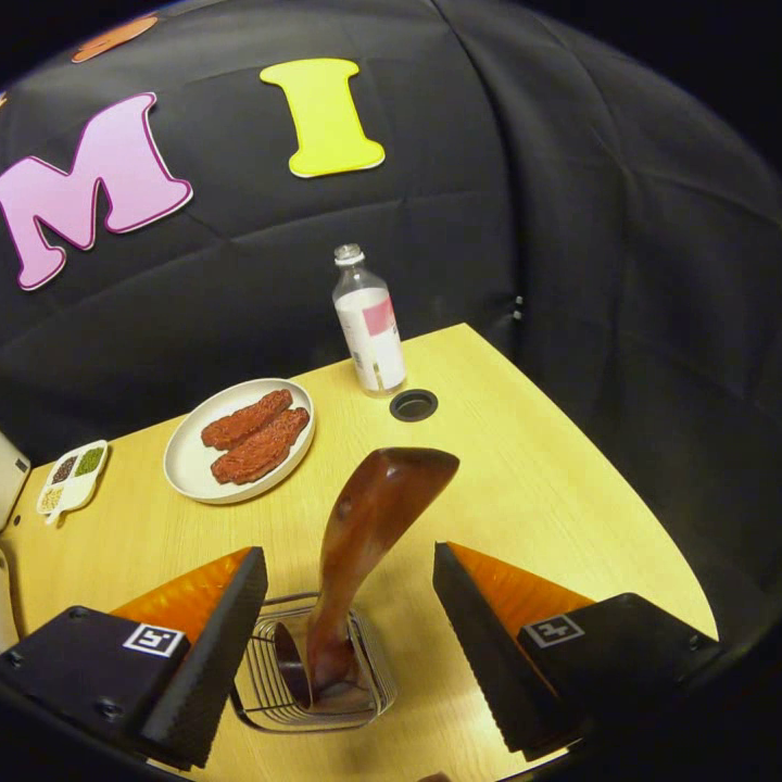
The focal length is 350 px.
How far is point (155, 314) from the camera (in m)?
0.513
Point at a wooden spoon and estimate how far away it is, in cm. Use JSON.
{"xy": [402, 476], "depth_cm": 9.4}
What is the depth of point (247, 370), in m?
0.627
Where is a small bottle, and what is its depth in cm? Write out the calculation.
Pixel: (358, 294)
Edge pixels: (342, 328), (393, 311)
Apparent span = sqrt((393 - 342)^2 + (328 - 311)^2) = 54 px
Physical span ≈ 5.9 cm
Distance = focal length * physical span / apparent span = 350 * 5.9 / 54 = 38.2 cm
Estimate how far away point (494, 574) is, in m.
0.103
